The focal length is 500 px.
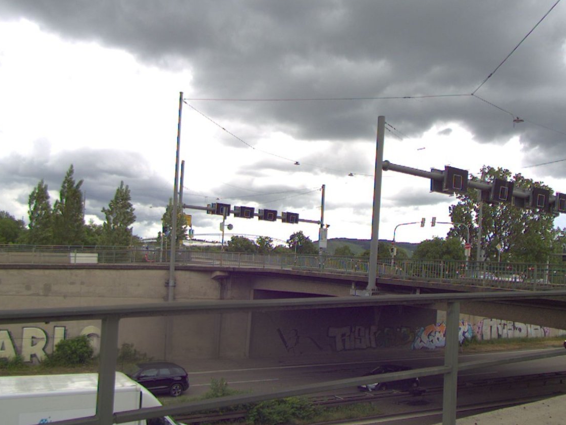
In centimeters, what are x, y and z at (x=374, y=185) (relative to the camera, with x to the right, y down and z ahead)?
(452, -125, 2551)

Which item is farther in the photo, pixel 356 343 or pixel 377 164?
pixel 356 343

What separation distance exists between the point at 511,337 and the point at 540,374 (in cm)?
2524

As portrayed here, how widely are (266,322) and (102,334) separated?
12.5m

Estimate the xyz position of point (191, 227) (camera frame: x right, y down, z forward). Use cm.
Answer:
(-1008, 164, 5453)

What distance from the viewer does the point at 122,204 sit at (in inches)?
1753

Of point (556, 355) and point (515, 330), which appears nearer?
point (556, 355)

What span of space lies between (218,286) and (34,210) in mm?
16935

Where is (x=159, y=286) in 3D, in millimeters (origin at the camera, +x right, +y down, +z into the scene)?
(-8663, 4986, 34389)

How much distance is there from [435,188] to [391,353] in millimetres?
18495

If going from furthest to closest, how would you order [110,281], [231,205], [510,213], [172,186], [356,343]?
[510,213]
[231,205]
[356,343]
[172,186]
[110,281]

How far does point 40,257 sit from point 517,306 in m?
31.6

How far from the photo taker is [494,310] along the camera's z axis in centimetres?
2138

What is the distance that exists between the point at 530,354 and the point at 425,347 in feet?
30.7

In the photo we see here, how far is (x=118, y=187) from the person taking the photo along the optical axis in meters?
45.2

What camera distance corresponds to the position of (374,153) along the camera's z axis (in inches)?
1012

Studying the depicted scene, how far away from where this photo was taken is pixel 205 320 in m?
36.1

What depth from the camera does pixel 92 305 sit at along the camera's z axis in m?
31.9

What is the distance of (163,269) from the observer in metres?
34.6

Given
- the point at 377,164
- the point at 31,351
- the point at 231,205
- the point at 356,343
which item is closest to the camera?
the point at 377,164

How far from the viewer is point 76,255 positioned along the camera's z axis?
37614mm

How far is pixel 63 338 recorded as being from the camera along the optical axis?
3028cm

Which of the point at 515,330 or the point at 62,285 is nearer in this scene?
the point at 62,285
